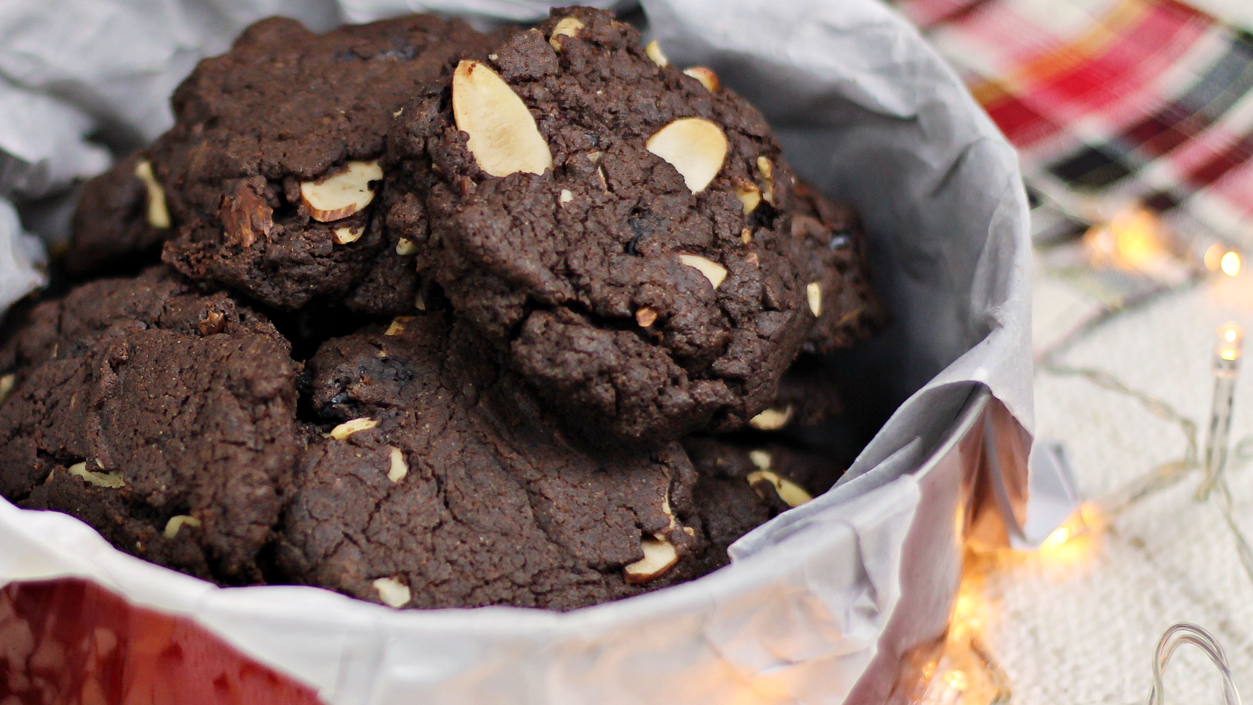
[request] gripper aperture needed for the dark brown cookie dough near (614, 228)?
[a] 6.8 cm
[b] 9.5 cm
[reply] [a] 6.8 cm
